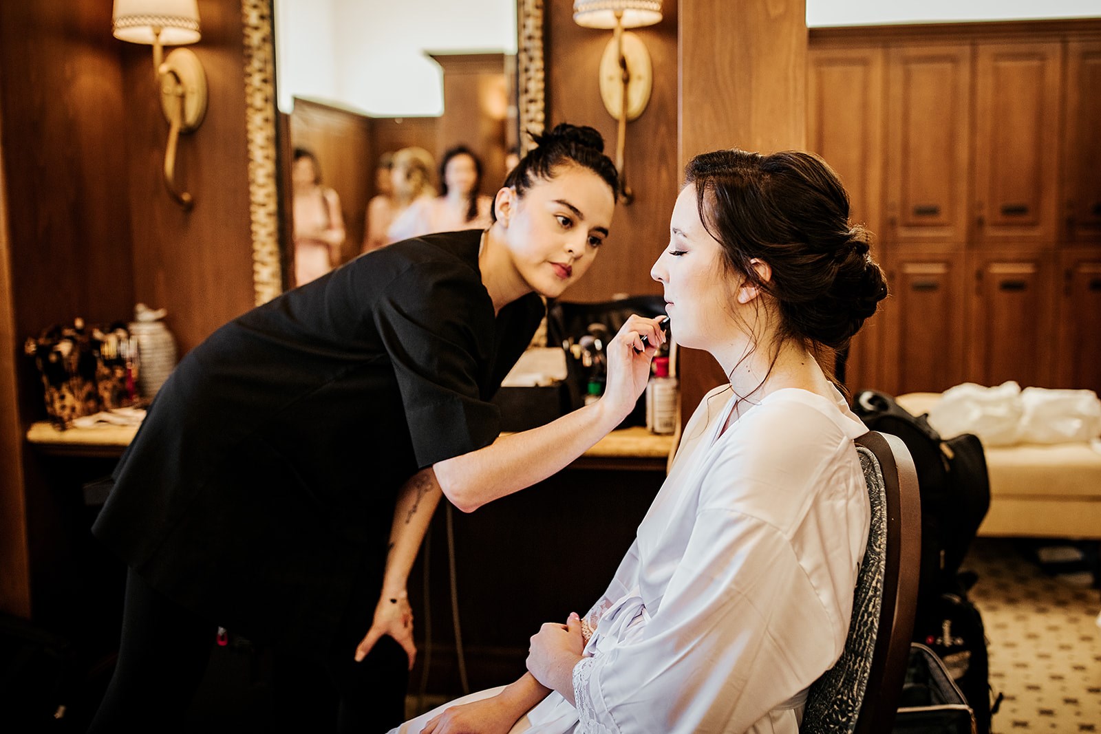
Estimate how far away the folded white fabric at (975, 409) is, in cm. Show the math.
Edge pixels: (929, 412), (1022, 412)
Real size ≈ 34.8 cm
Apparent size = 1022 - 929 = 93 px
Focal length ≈ 880 px
Distance = focal length · real size / apparent size = 880 · 34.8 / 93 = 329.3 cm
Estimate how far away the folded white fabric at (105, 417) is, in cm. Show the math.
Edge pixels: (73, 420), (143, 418)
Real size ≈ 18.7 cm
Apparent size = √((143 - 73)² + (420 - 418)²) = 70 px
Distance = focal length · real size / apparent size = 880 · 18.7 / 70 = 235.1 cm
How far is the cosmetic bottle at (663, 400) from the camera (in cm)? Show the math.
Edge pixels: (661, 356), (661, 434)
Real size ≈ 17.9 cm
Apparent size = 434 - 356 = 78 px
Distance = focal length · real size / apparent size = 880 · 17.9 / 78 = 201.9 cm
